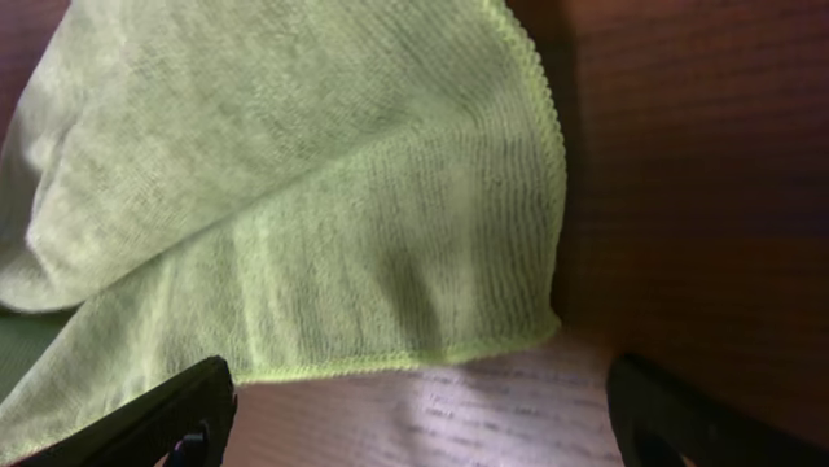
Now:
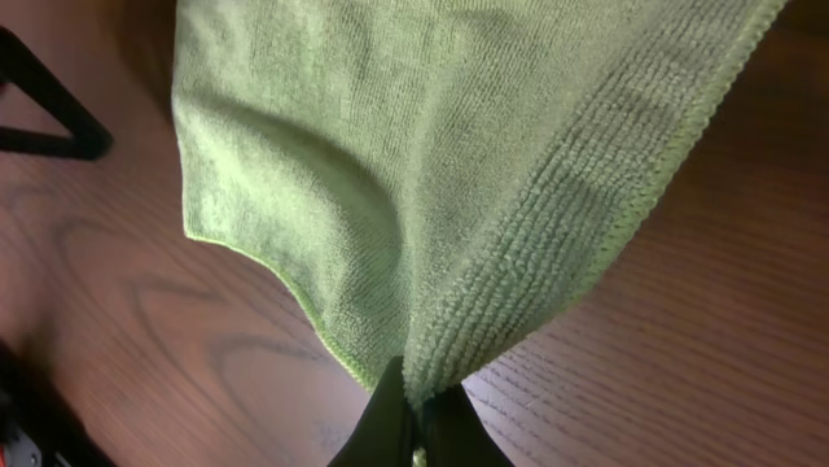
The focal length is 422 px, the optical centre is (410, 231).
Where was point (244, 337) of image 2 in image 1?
out of view
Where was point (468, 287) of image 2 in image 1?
moved
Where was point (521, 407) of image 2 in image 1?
out of view
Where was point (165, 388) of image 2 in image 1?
out of view
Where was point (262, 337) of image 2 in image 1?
out of view
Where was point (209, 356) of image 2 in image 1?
out of view
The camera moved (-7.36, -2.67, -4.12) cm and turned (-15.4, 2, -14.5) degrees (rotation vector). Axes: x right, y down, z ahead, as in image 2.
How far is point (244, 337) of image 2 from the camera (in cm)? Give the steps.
Same point in image 1: out of view, so can't triangulate
Estimated depth ~ 25.9 cm
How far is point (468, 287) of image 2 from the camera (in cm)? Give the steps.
Same point in image 1: it moved, so can't triangulate
Estimated depth ~ 8.6 cm
